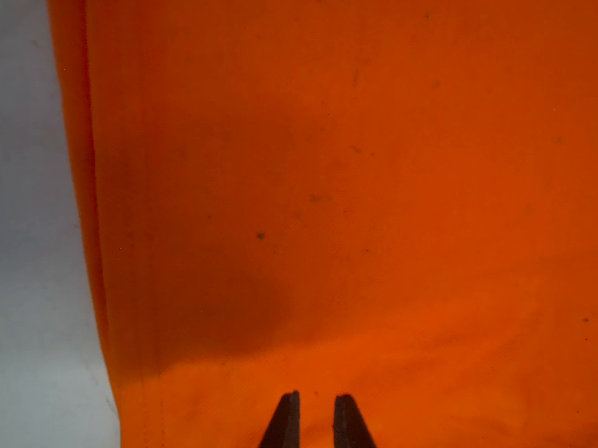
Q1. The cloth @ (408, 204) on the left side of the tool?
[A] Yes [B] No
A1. B

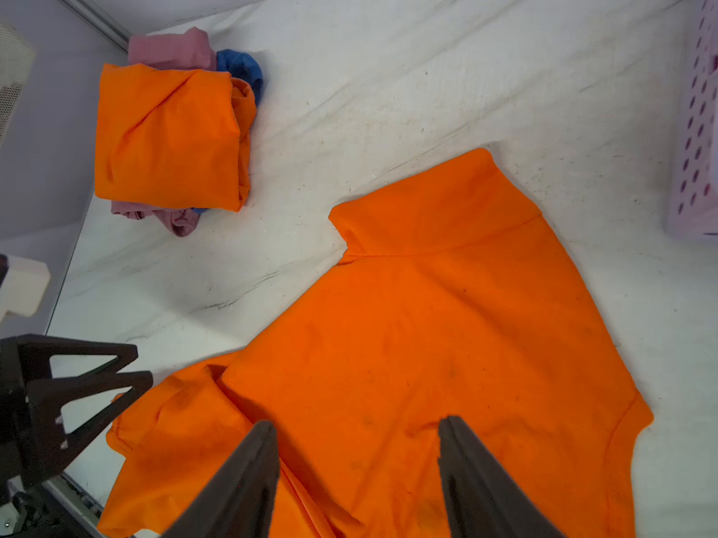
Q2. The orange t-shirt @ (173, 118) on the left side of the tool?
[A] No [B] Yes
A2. B

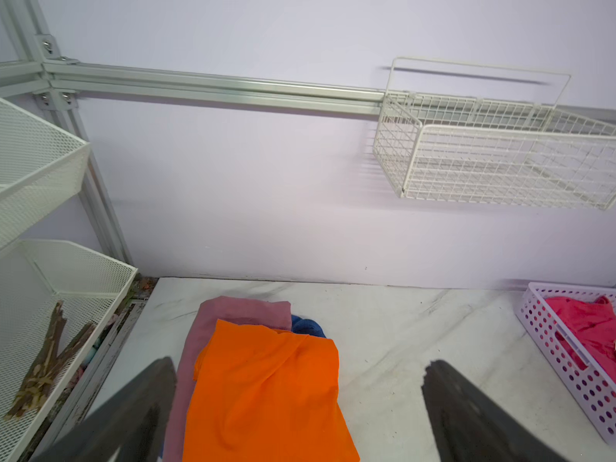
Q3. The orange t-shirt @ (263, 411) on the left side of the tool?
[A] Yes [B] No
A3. A

